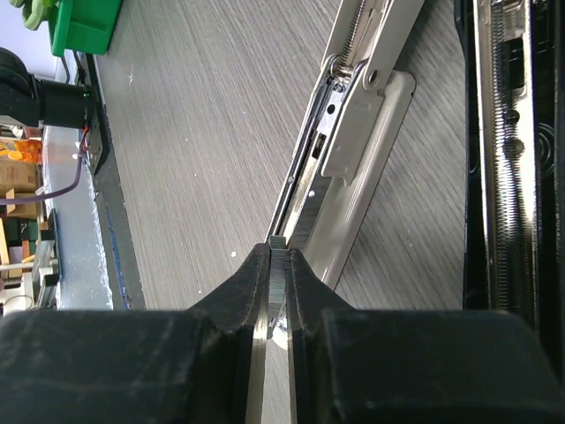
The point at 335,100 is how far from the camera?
~134 mm

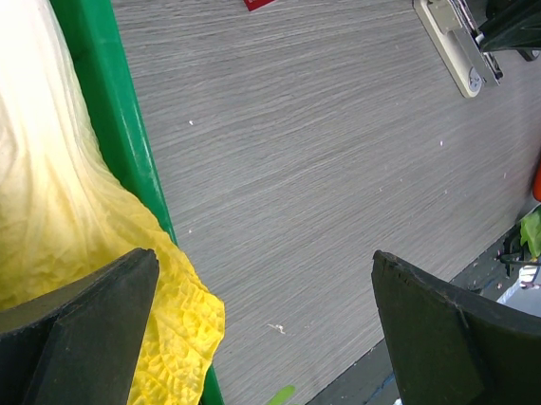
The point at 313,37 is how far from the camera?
~294 mm

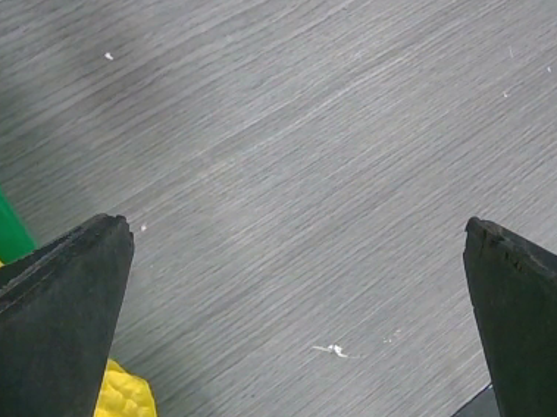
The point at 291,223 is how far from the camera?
~280 mm

